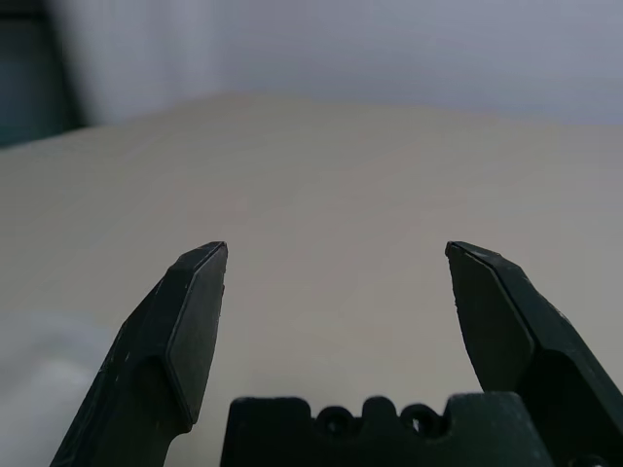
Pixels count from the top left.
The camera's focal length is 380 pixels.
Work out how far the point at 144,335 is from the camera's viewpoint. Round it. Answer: Approximately 0.08 meters.
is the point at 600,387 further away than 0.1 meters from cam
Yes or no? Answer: No.
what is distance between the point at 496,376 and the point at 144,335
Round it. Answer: Approximately 0.08 meters.
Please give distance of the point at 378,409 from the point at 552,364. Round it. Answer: Approximately 0.04 meters.
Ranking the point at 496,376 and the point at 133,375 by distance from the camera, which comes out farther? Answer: The point at 496,376.
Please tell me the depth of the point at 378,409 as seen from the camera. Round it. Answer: Approximately 0.06 meters.
